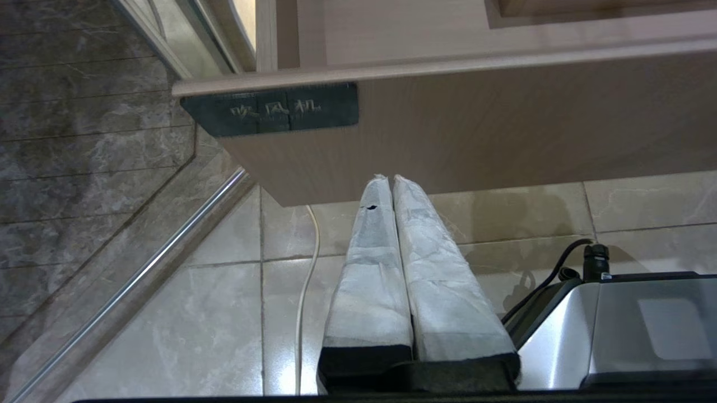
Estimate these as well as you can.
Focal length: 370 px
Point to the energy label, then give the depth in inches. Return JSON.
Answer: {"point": null, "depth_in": null}
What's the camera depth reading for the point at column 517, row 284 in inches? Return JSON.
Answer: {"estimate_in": 24.0}
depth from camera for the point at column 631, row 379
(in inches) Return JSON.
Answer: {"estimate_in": 13.8}
